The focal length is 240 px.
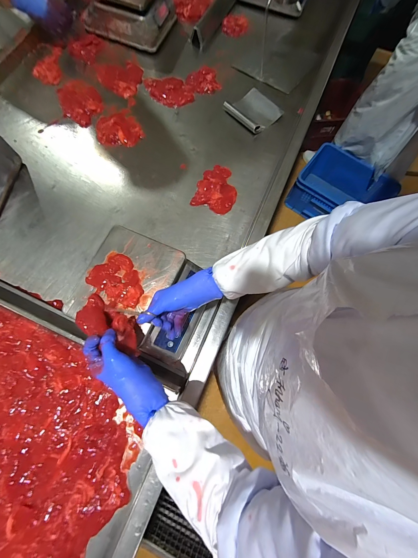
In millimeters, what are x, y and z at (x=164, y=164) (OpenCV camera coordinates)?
(-139, -358, 749)

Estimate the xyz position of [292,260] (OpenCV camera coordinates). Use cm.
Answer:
(13.2, -2.9, 38.0)

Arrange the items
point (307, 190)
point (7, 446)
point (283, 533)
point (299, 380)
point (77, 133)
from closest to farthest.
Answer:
point (299, 380), point (283, 533), point (7, 446), point (77, 133), point (307, 190)

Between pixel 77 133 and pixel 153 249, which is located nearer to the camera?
pixel 153 249

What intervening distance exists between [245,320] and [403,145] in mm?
1519

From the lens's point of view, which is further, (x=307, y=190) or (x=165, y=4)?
(x=307, y=190)

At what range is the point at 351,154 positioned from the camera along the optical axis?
1425mm

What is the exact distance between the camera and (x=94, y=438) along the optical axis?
1.694 ft

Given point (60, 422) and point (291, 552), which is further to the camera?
point (60, 422)

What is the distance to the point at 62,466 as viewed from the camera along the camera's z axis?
1.617 ft

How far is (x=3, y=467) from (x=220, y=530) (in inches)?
19.36

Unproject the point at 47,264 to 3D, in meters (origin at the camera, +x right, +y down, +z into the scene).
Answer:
(-0.439, -0.040, 0.653)

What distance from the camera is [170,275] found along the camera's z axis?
513 millimetres

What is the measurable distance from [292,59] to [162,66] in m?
0.49

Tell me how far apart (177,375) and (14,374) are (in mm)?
357

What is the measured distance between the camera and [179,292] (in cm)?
43.0

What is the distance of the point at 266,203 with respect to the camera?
66.8cm

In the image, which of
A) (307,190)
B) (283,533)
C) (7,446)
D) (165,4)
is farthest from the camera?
(307,190)

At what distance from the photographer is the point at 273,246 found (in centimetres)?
38.5

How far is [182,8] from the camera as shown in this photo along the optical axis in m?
0.94

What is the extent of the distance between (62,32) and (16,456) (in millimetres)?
1234

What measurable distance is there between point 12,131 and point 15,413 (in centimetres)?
81.8

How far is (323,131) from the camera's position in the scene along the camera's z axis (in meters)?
1.59
